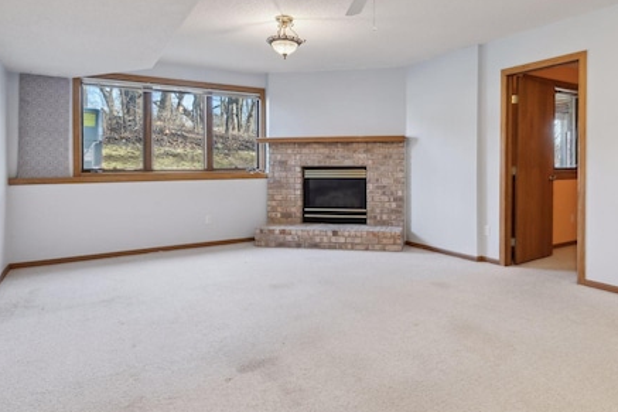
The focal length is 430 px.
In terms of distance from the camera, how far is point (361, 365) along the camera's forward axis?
2.38 meters

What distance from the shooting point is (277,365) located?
7.99 ft

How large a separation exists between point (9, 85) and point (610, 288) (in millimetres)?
6154

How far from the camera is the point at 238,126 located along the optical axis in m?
6.26

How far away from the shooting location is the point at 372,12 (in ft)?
11.5

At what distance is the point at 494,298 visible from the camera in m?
3.42

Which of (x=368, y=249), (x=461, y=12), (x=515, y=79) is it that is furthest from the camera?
(x=368, y=249)

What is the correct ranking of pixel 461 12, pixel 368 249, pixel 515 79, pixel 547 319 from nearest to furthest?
pixel 547 319, pixel 461 12, pixel 515 79, pixel 368 249

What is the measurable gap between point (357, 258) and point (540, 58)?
286cm

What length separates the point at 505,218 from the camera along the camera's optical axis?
4431 mm

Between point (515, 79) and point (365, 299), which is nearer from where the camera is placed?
point (365, 299)

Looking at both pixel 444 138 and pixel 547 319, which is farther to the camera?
pixel 444 138

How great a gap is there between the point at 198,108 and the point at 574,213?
530 cm

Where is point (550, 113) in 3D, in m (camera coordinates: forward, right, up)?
(4.74, 2.85, 1.08)

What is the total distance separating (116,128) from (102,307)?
2.76 metres

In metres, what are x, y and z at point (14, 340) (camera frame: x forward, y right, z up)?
(2.98, -1.80, -0.81)

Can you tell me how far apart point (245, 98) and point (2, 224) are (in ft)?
10.4

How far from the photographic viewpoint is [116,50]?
3.82 meters

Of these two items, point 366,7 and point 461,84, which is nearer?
point 366,7

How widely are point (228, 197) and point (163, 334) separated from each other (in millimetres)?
3192

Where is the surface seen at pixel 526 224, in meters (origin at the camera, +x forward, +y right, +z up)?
(4.59, 2.42, -0.20)

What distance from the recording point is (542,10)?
3.38 m

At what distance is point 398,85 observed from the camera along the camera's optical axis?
5.70 meters
